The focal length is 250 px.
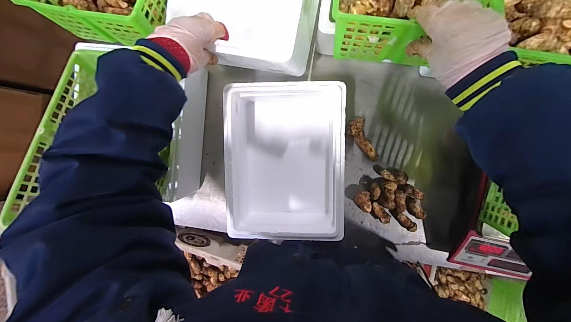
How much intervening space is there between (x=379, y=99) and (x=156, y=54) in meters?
0.454

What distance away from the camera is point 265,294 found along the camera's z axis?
0.706 ft

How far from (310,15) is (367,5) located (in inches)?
3.54

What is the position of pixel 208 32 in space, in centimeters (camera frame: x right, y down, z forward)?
(-11.4, -19.0, 36.5)

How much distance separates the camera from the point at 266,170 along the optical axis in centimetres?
57.7

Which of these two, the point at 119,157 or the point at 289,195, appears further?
the point at 289,195

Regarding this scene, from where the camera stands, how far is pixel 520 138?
0.246m

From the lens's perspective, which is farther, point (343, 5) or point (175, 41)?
point (343, 5)

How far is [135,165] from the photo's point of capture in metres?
0.288

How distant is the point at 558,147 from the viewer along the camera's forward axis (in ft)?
0.730

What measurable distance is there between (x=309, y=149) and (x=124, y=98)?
379mm

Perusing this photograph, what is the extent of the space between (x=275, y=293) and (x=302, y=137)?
38.9 centimetres

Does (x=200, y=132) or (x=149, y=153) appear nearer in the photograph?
(x=149, y=153)

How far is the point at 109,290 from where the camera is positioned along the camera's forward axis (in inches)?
7.49

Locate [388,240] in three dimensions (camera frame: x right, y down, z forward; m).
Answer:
(0.241, 0.186, 0.579)

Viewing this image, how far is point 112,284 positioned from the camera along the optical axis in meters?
0.194

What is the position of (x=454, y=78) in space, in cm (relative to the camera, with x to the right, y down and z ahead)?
(20.2, -9.9, 29.5)

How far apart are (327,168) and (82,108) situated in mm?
441

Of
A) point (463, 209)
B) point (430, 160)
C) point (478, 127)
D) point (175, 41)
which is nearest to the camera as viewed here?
point (478, 127)

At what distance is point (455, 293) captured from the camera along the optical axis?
1086 millimetres

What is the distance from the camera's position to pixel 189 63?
35.0 cm

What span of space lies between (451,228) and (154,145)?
0.617 metres

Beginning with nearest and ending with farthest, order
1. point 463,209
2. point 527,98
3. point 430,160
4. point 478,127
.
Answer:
1. point 527,98
2. point 478,127
3. point 463,209
4. point 430,160
